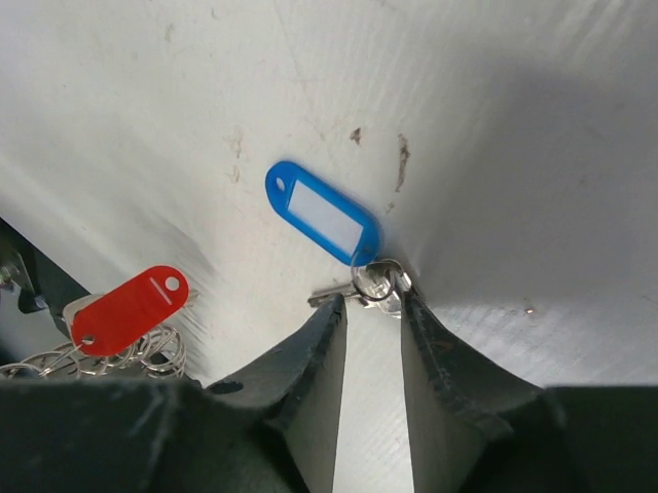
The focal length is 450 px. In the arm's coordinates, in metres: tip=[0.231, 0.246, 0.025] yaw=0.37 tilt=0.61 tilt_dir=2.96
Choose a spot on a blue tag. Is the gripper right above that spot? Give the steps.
Blue tag: pixel (320, 211)
Where the gripper would land: (379, 296)
Offset right in the picture ≈ -0.025 m
Offset up in the picture ≈ 0.025 m
Picture right, in the arm's axes = (cos(yaw), sin(yaw)) = (cos(0.37), sin(0.37)) = (0.932, 0.362)
Picture up, in the arm's axes = (-sin(yaw), cos(yaw)) = (-0.362, 0.932)
Move = offset right × picture right + offset up × picture up = -0.025 × (0.932, 0.362) + 0.025 × (-0.362, 0.932) = (-0.032, 0.014) m
Goal = tip + move = (0.231, 0.246) + (-0.032, 0.014) = (0.199, 0.260) m
Length of the move = √((-0.032)² + 0.014²) = 0.035 m
Lined up (within 0.02 m)? 0.035 ≥ 0.02, so no
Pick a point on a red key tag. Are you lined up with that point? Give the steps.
Red key tag: pixel (138, 305)
Where the gripper would land: (379, 296)
Offset right in the picture ≈ -0.090 m
Offset up in the picture ≈ -0.017 m
Picture right, in the arm's axes = (cos(yaw), sin(yaw)) = (cos(0.37), sin(0.37)) = (0.932, 0.362)
Picture up, in the arm's axes = (-sin(yaw), cos(yaw)) = (-0.362, 0.932)
Move = offset right × picture right + offset up × picture up = -0.090 × (0.932, 0.362) + (-0.017) × (-0.362, 0.932) = (-0.078, -0.048) m
Goal = tip + move = (0.231, 0.246) + (-0.078, -0.048) = (0.153, 0.198) m
Length of the move = √((-0.078)² + (-0.048)²) = 0.092 m
Lined up (within 0.02 m)? 0.092 ≥ 0.02, so no
